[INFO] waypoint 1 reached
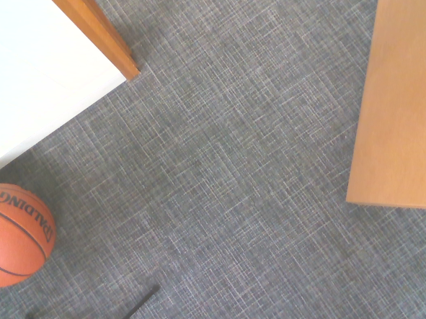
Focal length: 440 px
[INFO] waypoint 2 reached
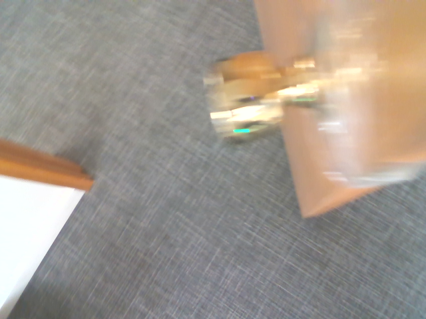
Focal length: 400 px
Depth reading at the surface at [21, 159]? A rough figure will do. 88 centimeters
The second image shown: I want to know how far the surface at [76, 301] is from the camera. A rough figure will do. 111 centimeters
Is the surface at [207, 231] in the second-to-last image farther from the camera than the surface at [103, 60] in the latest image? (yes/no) no
